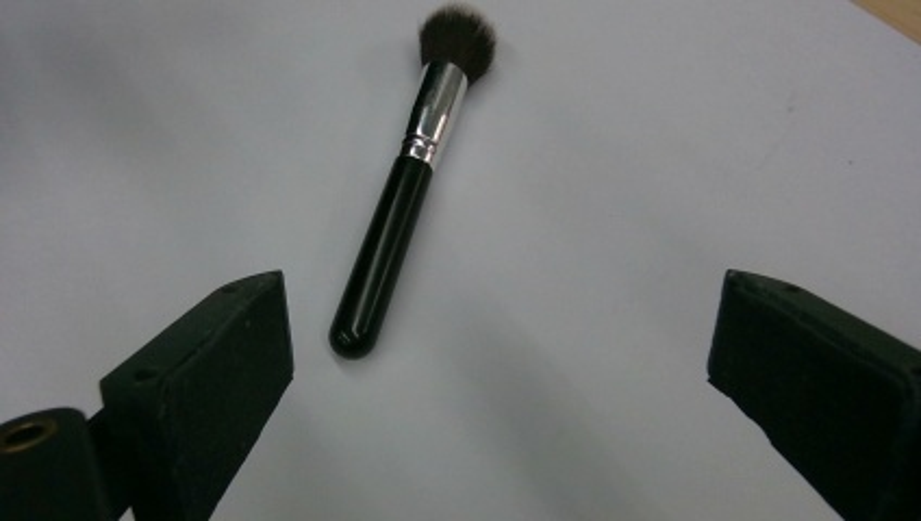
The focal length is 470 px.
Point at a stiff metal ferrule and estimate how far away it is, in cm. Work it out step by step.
Location: (442, 87)
Opposite edges: (414, 106), (453, 119)
Size in pixels = √((453 − 414)² + (119 − 106)²) = 41 px
Actual size ≈ 1.7 cm
Depth = focal length × actual size / size in pixels = 470 × 1.7 / 41 = 19.5 cm
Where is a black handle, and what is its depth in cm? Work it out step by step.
Location: (374, 272)
Opposite edges: (345, 357), (416, 159)
Size in pixels = √((416 − 345)² + (357 − 159)²) = 210 px
Actual size ≈ 8.0 cm
Depth = focal length × actual size / size in pixels = 470 × 8.0 / 210 = 17.9 cm
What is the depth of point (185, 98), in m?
0.210
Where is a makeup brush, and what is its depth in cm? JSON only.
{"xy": [455, 33], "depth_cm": 20.4}
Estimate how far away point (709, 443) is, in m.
0.160
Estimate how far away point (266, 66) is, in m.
0.221
